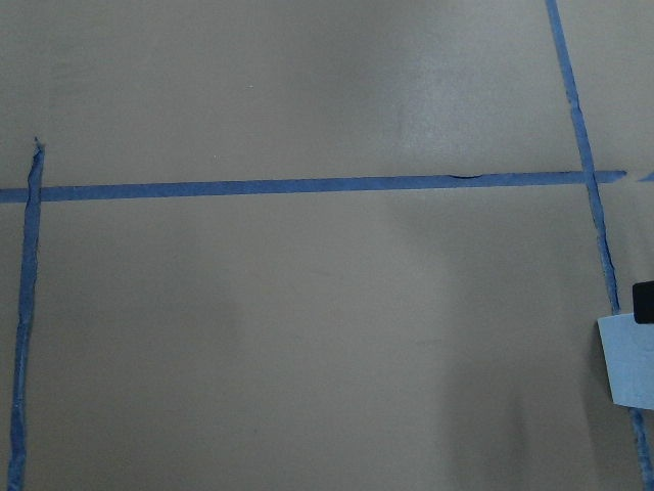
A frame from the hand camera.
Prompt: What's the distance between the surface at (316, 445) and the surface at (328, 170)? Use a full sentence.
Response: The real-world distance between the surface at (316, 445) and the surface at (328, 170) is approximately 187 millimetres.

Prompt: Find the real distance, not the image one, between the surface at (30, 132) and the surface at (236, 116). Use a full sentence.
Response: From the surface at (30, 132) to the surface at (236, 116) it is 142 millimetres.

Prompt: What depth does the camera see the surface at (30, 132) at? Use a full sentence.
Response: The surface at (30, 132) lies at roughly 328 millimetres from the camera.

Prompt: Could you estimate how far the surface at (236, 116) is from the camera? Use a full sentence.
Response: Measured from the camera, the surface at (236, 116) is 346 millimetres away.

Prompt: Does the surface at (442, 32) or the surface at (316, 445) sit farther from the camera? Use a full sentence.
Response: Seen from the camera, of the surface at (442, 32) and the surface at (316, 445) the further one is the surface at (442, 32).

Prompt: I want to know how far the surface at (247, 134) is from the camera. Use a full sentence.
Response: The surface at (247, 134) appears at a camera distance of 344 millimetres.

